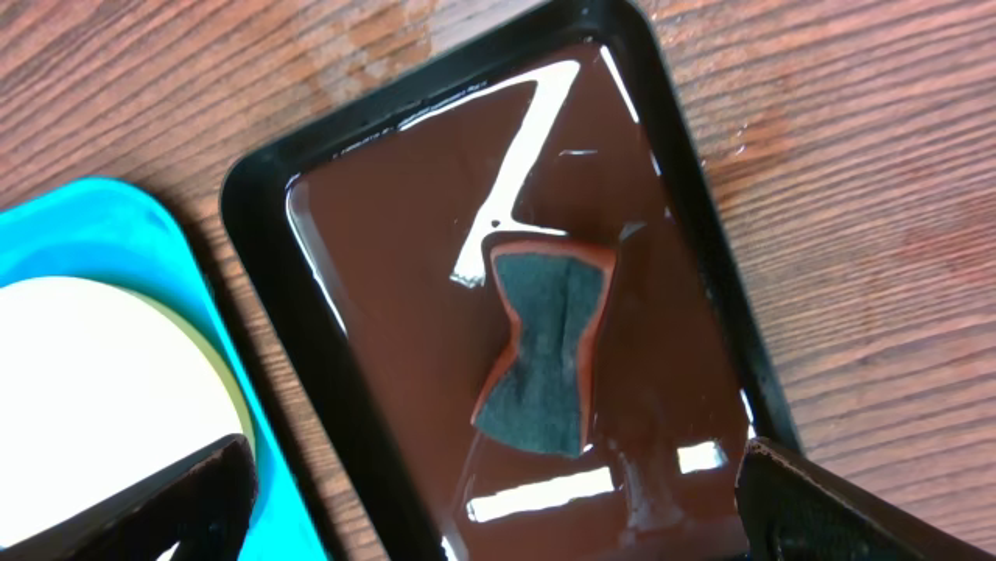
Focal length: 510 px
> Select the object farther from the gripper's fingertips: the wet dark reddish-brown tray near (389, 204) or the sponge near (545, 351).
The wet dark reddish-brown tray.
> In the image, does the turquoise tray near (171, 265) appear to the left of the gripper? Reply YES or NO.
YES.
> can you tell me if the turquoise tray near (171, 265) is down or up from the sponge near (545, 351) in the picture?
Up.
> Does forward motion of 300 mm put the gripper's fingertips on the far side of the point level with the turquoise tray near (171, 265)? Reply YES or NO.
YES.
